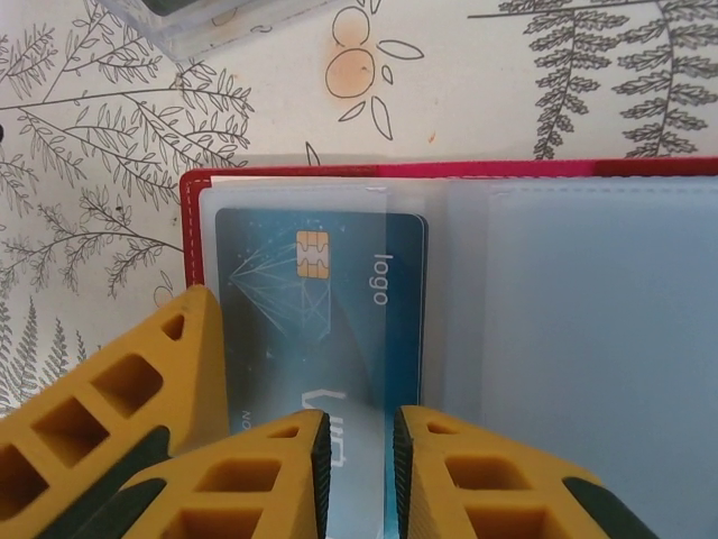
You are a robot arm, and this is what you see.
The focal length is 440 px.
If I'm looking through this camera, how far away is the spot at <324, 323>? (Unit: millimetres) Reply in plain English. The depth is 107 mm.
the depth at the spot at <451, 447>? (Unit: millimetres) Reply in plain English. I'd say 72 mm.
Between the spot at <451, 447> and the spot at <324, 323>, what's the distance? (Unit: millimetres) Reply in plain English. They're about 45 mm apart.
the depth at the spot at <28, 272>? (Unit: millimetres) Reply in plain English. 176 mm.
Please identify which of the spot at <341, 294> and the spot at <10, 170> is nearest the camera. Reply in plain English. The spot at <341, 294> is in front.
